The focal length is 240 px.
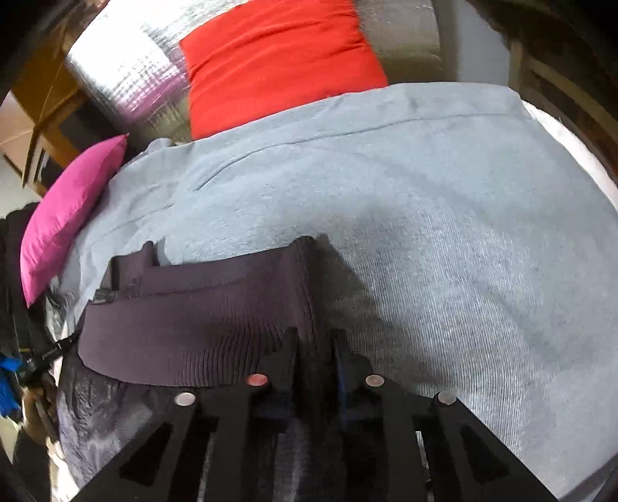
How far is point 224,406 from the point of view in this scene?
6.6cm

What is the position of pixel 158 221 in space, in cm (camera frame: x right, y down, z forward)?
(-20.4, -6.9, 26.4)

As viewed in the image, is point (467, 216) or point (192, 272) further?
point (192, 272)

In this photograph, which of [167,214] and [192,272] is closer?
[192,272]

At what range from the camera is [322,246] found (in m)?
0.150

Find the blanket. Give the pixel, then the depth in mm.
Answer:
(444, 232), 125 mm

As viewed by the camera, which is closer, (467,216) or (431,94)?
(467,216)

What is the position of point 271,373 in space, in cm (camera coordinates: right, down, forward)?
(-1.5, 3.7, 8.3)

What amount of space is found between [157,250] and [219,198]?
9.7cm

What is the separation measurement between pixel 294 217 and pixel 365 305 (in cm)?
8.4

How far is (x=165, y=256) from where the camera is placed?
8.54 inches

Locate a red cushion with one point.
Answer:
(278, 58)

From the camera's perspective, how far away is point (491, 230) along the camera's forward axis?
114mm

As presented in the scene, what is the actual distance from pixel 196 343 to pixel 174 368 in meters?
0.022

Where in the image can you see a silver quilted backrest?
[128, 73]

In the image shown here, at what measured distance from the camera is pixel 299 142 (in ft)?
0.718

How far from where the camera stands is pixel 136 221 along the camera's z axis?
0.927ft

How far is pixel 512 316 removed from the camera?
0.091 meters

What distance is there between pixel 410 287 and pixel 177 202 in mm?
286

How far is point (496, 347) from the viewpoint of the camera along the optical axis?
8.9 cm
